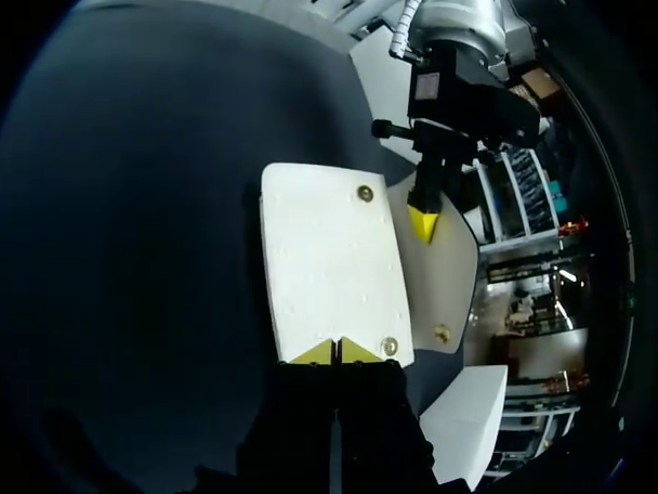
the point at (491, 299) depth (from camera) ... 293.4 centimetres
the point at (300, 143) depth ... 28.6 centimetres
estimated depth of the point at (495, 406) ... 28.8 centimetres
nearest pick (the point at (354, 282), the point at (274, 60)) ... The point at (354, 282)
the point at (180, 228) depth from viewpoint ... 17.1 centimetres
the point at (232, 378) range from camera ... 16.9 centimetres
